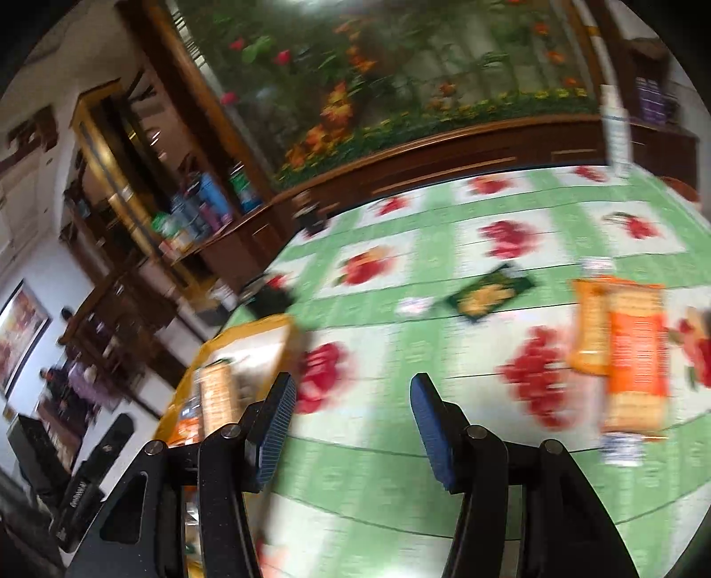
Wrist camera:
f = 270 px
From the lens, the green sachet at (489, 293) is about 24.1 cm away.
Comparing the green fruit-print bench at (400, 351) with the tray at (240, 337), the object at greater depth is the tray.
Looking through the camera, point (393, 309) is about 30.4 cm away.
